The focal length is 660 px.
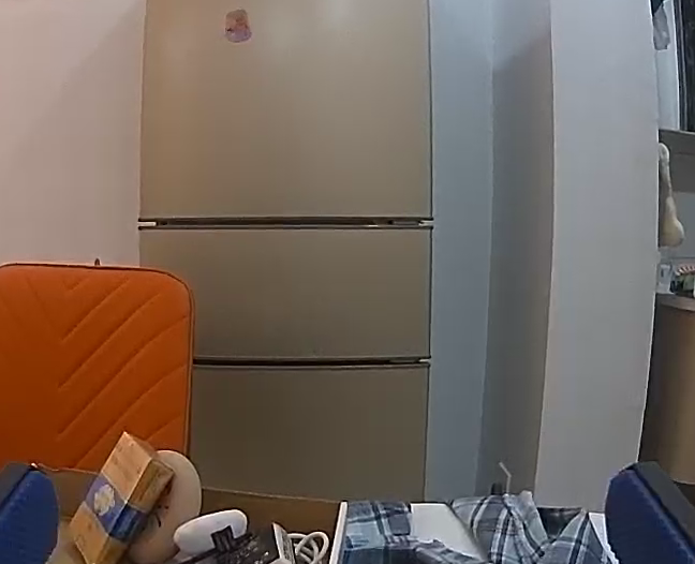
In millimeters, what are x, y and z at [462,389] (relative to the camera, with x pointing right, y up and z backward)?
(304, -284, -1707)

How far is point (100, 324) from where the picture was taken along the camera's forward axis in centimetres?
73.5

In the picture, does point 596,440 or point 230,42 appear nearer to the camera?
point 230,42

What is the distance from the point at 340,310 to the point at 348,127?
0.319 metres

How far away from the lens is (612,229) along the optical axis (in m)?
1.230

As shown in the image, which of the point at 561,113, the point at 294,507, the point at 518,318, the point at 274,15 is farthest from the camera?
the point at 518,318

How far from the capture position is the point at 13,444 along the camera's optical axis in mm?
733

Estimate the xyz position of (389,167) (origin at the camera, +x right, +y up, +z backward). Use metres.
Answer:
(0.074, 0.198, -1.131)

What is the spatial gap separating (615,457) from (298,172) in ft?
2.842

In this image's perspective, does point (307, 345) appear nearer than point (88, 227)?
Yes

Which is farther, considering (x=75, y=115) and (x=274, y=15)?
(x=75, y=115)

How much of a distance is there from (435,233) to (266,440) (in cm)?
74.9

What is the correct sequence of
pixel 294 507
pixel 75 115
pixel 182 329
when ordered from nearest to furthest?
1. pixel 294 507
2. pixel 182 329
3. pixel 75 115

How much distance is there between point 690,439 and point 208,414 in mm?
1019

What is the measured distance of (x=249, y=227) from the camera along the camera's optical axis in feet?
3.700

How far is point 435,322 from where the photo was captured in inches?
66.04

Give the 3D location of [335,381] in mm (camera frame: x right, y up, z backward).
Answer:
(-21, -175, -1155)

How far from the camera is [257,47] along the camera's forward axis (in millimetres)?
1101

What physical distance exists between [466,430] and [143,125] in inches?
44.70

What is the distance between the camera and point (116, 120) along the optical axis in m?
1.591

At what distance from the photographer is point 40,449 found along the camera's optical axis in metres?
0.726

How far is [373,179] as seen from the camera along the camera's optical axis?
1.131m

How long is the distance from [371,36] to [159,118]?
0.402m
